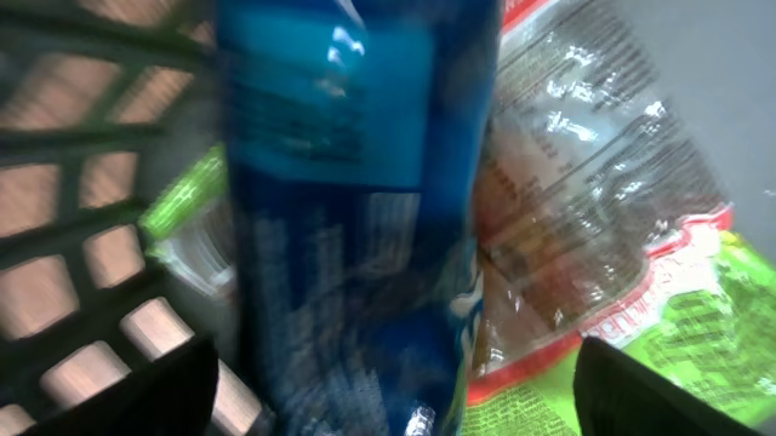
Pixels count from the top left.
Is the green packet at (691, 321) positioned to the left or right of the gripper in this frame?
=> I'm going with right.
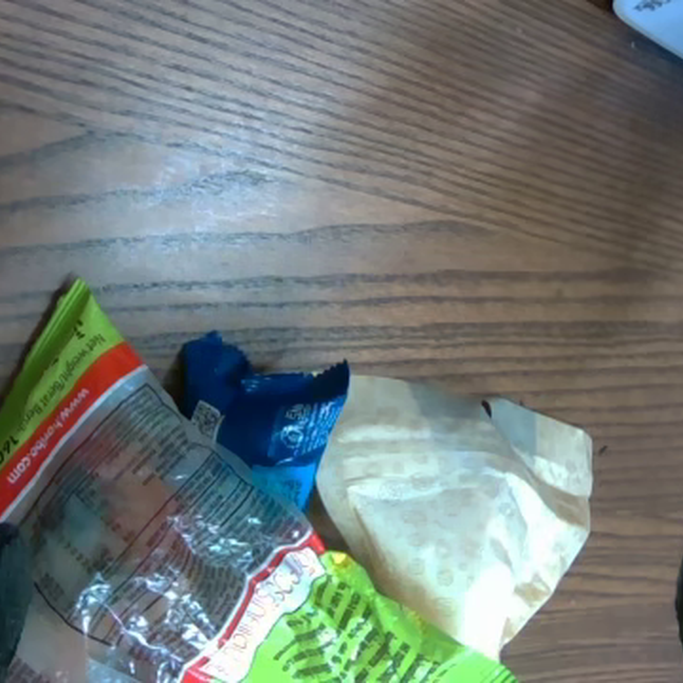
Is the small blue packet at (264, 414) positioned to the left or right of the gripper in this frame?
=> I'm going with left.
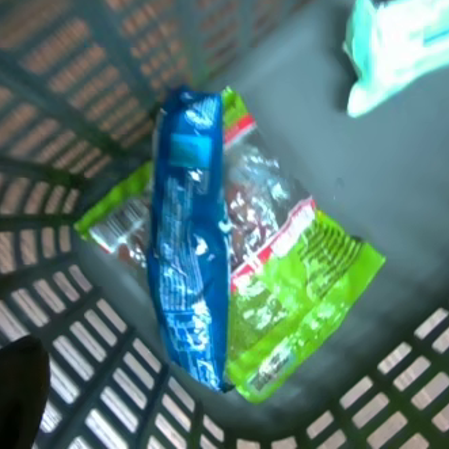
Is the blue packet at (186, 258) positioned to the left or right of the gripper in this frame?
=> I'm going with left.
